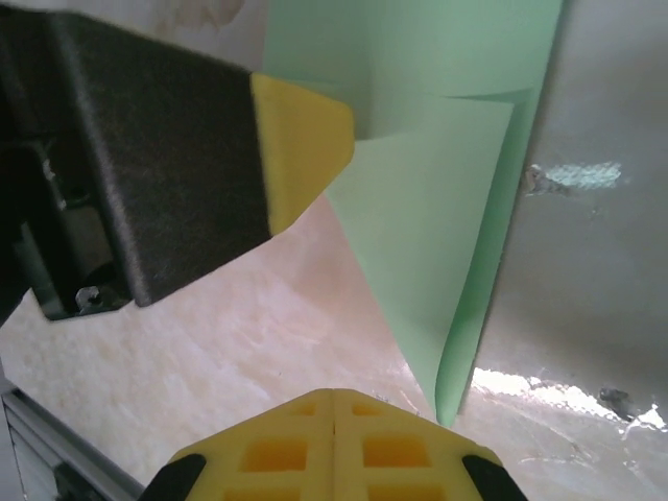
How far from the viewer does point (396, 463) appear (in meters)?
0.072

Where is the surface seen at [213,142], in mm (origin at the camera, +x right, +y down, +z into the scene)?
(-22, -20, 75)

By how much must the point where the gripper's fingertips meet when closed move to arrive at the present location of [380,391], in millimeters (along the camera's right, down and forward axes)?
(15, 12, 48)

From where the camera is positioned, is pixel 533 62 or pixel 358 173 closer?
pixel 533 62

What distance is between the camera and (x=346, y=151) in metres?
0.112

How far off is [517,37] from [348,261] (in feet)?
0.259

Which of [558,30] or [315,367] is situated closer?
[558,30]

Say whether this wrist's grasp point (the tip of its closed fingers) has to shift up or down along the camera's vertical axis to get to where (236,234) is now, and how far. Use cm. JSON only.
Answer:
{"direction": "up", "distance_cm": 3.9}

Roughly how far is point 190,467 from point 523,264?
3.42 inches

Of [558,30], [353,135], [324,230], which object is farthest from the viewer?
[324,230]

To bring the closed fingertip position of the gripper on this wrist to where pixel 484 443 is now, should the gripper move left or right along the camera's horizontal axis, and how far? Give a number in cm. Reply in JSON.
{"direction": "right", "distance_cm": 4.3}

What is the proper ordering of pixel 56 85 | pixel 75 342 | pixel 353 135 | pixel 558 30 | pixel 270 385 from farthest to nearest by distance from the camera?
pixel 75 342 → pixel 270 385 → pixel 353 135 → pixel 558 30 → pixel 56 85

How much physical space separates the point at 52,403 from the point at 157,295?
16.63 inches

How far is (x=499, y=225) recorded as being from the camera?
106 mm

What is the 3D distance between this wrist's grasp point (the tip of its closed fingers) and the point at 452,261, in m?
0.052

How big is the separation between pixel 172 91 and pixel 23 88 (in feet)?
0.075

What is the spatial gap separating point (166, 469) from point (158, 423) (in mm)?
227

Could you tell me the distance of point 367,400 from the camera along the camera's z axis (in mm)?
83

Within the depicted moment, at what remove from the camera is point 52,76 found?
0.214ft

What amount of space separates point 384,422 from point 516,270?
0.183 feet

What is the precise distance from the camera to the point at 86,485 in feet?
1.131

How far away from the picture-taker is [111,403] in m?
0.301

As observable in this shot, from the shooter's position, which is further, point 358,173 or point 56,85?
point 358,173

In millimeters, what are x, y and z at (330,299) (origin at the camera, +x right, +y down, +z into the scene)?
(-1, 16, 147)

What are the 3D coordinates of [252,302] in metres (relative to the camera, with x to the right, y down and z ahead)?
(-0.035, 0.020, 0.175)

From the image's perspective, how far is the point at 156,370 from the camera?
0.243 meters

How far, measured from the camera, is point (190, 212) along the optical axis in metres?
0.077
